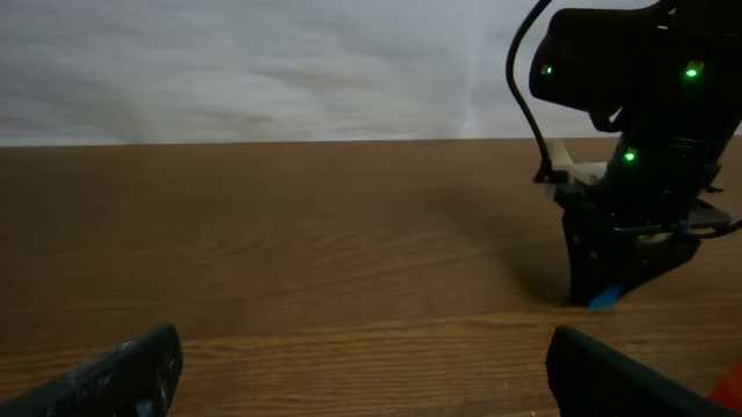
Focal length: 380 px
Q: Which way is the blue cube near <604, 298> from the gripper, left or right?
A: right
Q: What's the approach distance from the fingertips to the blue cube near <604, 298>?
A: about 7.4 inches
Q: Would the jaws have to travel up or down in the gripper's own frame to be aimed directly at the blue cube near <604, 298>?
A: down
